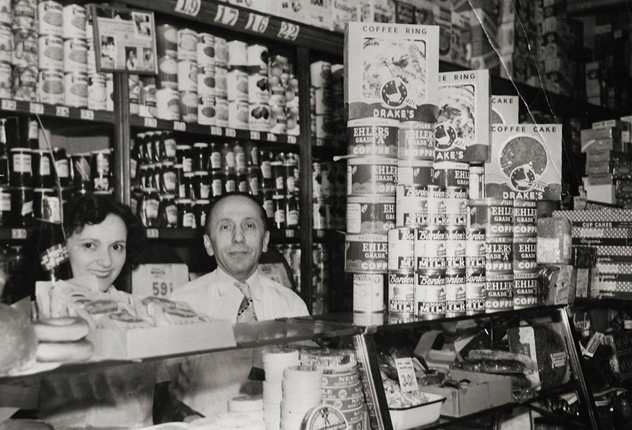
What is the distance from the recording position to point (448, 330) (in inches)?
105

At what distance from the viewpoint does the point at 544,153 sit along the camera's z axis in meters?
2.49

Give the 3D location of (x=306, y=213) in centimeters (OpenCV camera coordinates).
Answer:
(-5, -1, 358)

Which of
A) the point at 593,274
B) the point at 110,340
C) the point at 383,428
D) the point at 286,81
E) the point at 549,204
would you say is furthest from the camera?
the point at 549,204

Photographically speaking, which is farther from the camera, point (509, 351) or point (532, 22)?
point (532, 22)

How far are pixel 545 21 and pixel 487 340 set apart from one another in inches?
134

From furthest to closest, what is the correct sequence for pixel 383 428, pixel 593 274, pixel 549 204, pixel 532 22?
pixel 532 22 > pixel 549 204 > pixel 593 274 > pixel 383 428

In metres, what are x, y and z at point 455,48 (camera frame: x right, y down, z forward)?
(0.95, -1.13, 4.41)

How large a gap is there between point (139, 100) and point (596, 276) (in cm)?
225

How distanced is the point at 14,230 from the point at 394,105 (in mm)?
1518

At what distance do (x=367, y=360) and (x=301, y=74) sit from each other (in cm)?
221

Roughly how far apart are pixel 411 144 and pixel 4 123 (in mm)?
1587

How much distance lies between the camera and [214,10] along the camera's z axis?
303 cm

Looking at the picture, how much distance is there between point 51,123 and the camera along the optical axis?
281 centimetres

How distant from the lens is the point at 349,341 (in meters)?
1.73

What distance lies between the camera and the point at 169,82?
120 inches

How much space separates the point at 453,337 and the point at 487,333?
15cm

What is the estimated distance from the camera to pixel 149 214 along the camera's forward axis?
298 centimetres

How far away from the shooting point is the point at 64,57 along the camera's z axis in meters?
2.71

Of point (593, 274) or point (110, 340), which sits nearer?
point (110, 340)

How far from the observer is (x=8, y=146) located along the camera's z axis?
254 centimetres

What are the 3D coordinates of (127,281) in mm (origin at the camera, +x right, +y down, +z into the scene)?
(-811, 285, 2781)
